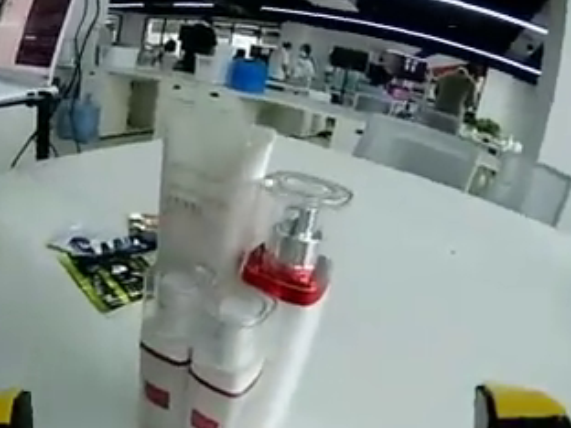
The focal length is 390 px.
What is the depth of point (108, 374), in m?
0.242
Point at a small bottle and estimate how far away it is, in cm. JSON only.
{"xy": [227, 346], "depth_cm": 15.0}
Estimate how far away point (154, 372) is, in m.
0.172
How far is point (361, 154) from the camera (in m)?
1.330
